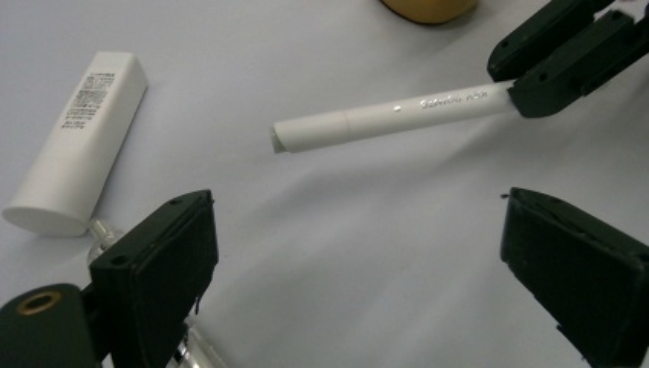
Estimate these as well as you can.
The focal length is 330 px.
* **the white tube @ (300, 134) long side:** 9.1 cm.
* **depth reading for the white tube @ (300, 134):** 12.0 cm.
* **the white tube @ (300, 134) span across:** 1.1 cm.
